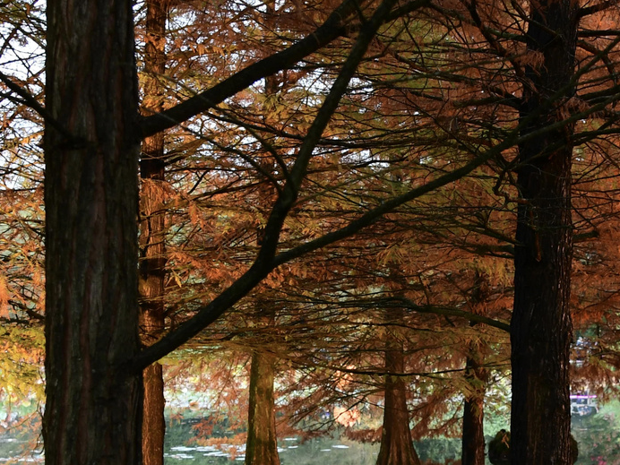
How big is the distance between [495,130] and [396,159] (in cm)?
84

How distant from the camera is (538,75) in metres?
5.61

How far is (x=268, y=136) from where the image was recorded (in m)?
6.14

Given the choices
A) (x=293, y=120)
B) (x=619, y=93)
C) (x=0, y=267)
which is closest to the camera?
(x=619, y=93)

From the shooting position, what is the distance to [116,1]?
115 inches

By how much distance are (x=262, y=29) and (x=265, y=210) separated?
74.9 inches

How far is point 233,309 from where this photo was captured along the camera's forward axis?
805 centimetres

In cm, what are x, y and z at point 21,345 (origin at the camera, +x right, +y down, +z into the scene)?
(-238, 95, 771)

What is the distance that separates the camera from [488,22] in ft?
18.4

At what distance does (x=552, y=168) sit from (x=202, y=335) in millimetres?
3789

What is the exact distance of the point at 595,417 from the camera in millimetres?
34206

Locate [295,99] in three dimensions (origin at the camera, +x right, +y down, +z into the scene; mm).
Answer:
(-120, -1207, 8416)

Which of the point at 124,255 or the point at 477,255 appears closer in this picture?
the point at 124,255

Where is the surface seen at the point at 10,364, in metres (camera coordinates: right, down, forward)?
(-2.49, 1.11, 7.78)

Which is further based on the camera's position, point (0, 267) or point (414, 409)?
point (414, 409)

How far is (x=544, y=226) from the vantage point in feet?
17.9

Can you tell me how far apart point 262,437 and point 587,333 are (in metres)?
10.6

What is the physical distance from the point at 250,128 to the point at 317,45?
1.49 metres

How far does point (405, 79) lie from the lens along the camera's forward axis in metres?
5.51

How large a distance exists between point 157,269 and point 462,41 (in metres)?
3.85

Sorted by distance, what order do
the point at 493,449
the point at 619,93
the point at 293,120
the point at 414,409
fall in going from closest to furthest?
the point at 619,93 < the point at 293,120 < the point at 414,409 < the point at 493,449

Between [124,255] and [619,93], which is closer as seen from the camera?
[124,255]

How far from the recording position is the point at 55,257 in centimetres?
283
